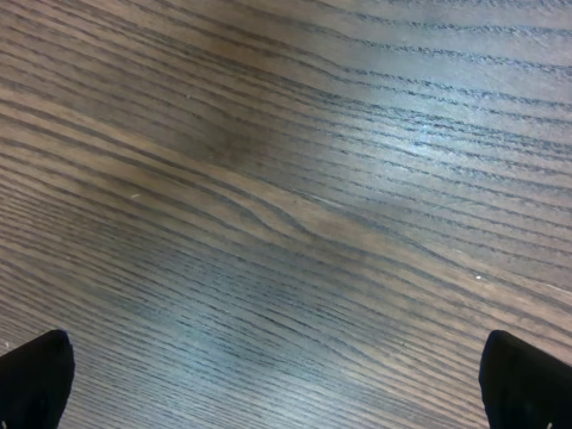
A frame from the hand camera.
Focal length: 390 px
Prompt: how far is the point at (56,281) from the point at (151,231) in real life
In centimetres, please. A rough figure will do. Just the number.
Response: 5

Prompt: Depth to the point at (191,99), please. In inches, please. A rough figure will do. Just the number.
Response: 6

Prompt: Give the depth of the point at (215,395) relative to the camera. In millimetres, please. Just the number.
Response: 187

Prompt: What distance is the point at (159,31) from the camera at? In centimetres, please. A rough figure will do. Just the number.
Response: 15

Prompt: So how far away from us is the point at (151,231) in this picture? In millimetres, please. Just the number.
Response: 169

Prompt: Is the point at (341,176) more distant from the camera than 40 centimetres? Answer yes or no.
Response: No

